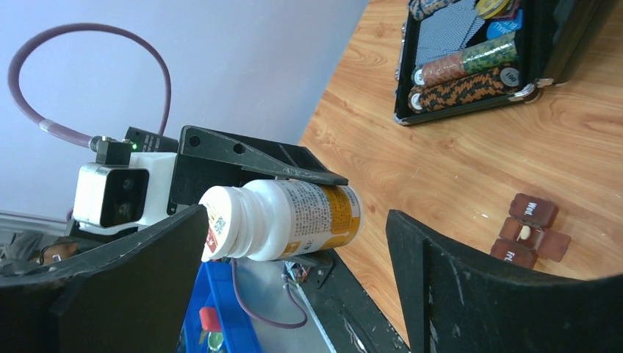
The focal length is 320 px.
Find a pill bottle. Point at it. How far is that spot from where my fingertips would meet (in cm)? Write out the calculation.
Where the fingertips would meet: pixel (295, 213), depth: about 14.9 cm
Pill bottle: pixel (278, 218), depth: about 17.5 cm
Forward = object depth - fingertip depth = 17.5 - 14.9 = 2.6 cm
Right of the fingertips: about -1.1 cm
Down from the fingertips: about 0.6 cm
Straight-line distance = sqrt(forward^2 + right^2 + down^2) = sqrt(2.6^2 + (-1.1)^2 + 0.6^2) = 2.9 cm
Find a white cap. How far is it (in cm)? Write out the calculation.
Position in the image: (219, 200)
Edges: (219, 186), (222, 256)
Size in the image = sqrt((222 - 219)^2 + (256 - 186)^2) = 70 px
Actual size: about 3.8 cm
Depth = focal length * actual size / size in the image = 320 * 3.8 / 70 = 17.4 cm
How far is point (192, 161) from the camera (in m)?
0.242
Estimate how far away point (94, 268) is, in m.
0.076
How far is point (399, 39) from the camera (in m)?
0.634
